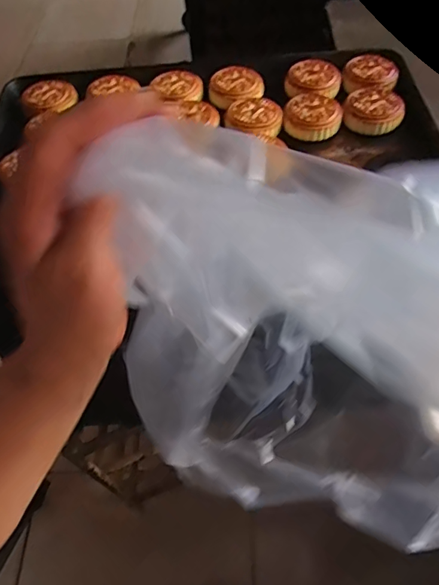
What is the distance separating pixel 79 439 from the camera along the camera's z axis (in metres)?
0.807

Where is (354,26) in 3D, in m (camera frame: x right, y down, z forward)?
(0.387, -0.760, 1.307)

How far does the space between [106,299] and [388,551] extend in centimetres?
122.6

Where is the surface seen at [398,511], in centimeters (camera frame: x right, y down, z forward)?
(17.9, 21.9, 45.7)

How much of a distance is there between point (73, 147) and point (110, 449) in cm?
85.5

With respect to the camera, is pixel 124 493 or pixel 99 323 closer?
pixel 99 323

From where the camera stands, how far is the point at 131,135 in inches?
7.84

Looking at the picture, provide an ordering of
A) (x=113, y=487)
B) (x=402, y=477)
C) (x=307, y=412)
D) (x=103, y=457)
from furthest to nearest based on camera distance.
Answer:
(x=113, y=487), (x=103, y=457), (x=307, y=412), (x=402, y=477)

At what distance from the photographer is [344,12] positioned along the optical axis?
1.346 metres

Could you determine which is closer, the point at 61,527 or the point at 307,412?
the point at 307,412

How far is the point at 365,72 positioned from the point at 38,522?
131.1 cm

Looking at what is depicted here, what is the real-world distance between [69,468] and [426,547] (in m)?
1.201

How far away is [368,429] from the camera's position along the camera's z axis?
513 mm

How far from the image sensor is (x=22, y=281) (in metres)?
0.216

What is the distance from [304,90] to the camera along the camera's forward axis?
66.0cm

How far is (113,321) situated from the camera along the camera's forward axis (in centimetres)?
22.7

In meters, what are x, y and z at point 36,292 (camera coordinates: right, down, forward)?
(-0.085, 0.000, 0.214)

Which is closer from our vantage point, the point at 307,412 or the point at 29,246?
the point at 29,246

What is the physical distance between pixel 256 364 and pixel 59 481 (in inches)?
43.17

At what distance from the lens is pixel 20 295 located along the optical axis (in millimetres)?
218

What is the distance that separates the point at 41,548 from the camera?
1.213 metres

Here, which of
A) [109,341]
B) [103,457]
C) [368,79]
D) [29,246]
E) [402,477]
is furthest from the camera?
[103,457]
